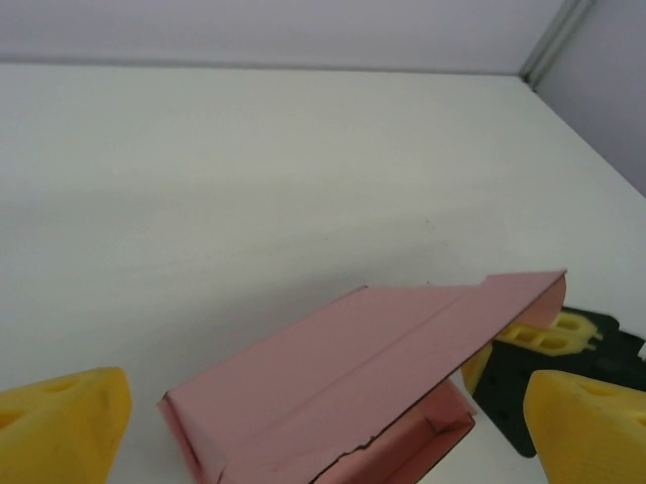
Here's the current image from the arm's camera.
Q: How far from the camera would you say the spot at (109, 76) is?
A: Looks like 16.6 in.
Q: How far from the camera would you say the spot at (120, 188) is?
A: Looks like 13.1 in.
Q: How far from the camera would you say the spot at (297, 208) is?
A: Looks like 14.3 in.
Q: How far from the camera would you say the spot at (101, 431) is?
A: Looks like 3.3 in.
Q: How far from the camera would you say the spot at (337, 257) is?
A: Looks like 13.3 in.
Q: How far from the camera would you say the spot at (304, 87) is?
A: Looks like 19.3 in.
